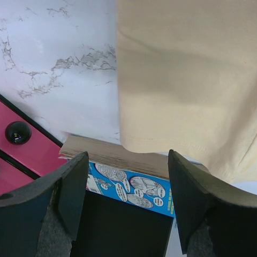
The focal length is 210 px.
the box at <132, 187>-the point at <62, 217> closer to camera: the point at <62, 217>
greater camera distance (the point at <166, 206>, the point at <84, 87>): the point at <166, 206>
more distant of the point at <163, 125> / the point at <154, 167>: the point at <154, 167>
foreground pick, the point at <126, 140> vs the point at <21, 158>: the point at <126, 140>
